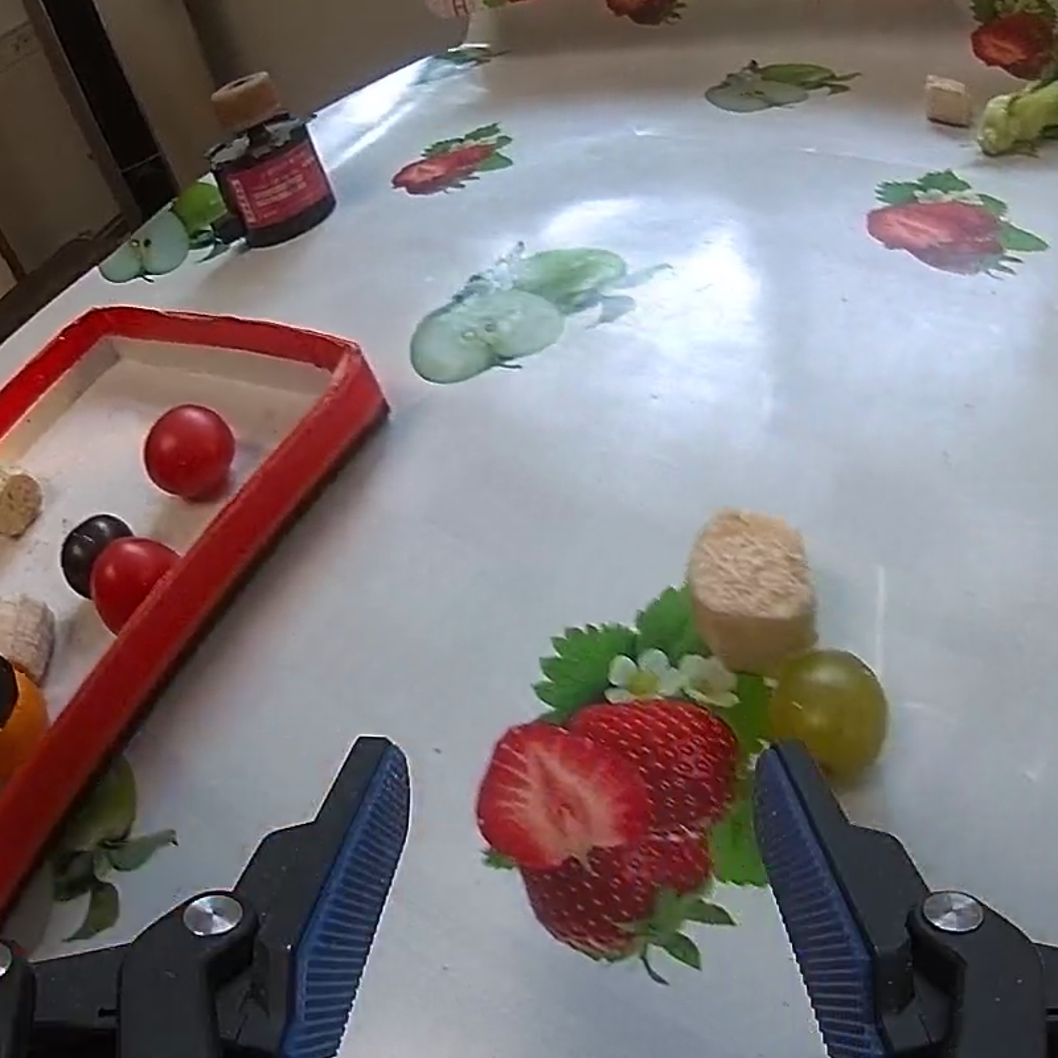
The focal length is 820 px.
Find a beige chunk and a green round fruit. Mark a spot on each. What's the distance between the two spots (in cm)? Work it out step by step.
Beige chunk: at (749, 575), depth: about 16.5 cm
Green round fruit: at (829, 701), depth: about 15.2 cm
Gap in the image plane: about 2.8 cm
Depth gap = 16.5 - 15.2 = 1.3 cm
Straight-line distance = sqrt(gap in the image plane^2 + depth gap^2) = sqrt(2.8^2 + 1.3^2) = 3.1 cm
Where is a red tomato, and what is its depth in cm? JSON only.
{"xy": [191, 445], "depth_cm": 24.6}
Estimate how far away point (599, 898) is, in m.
0.16
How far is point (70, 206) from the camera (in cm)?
173.3
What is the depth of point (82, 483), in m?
0.29
